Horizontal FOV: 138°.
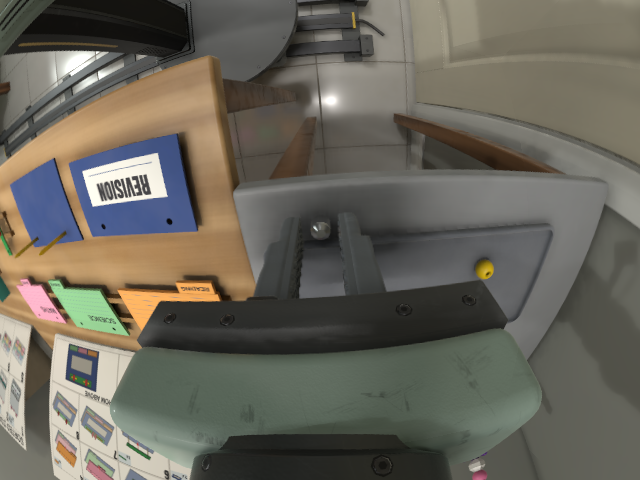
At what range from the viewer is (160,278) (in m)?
0.230

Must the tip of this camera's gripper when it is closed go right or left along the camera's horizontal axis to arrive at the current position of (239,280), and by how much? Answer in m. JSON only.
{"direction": "left", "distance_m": 0.072}

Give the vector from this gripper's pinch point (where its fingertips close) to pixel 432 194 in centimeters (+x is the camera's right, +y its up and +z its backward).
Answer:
(7.5, 2.4, -0.3)

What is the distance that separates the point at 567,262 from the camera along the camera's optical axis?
19.9 cm

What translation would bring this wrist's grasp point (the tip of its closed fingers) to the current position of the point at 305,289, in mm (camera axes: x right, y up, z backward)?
(-11, -45, -39)

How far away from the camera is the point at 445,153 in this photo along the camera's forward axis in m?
0.646

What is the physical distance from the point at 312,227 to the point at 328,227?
10 millimetres

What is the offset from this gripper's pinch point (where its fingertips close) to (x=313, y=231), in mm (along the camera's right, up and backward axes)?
(-4, -1, -3)

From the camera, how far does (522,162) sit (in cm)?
25.8

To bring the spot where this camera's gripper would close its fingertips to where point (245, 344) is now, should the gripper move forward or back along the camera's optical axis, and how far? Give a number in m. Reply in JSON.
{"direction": "back", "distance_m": 0.100}

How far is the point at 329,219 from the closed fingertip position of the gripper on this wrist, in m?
0.016

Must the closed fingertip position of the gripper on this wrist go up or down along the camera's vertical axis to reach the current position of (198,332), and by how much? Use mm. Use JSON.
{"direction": "down", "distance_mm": 33}

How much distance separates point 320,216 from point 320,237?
15 millimetres

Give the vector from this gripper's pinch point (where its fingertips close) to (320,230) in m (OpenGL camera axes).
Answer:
(0.000, -0.001, -0.001)

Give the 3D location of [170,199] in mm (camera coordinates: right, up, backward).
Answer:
(-112, 30, -176)

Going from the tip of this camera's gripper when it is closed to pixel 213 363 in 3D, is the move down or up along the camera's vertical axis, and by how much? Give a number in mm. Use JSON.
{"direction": "down", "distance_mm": 37}

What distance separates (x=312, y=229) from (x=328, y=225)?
0.010 metres

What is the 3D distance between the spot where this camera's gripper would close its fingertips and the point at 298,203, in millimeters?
23

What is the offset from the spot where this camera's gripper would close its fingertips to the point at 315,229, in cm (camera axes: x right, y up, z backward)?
(-0.3, 0.0, -0.2)

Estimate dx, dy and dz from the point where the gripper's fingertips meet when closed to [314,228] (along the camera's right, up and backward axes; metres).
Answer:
(-0.004, 0.001, -0.002)
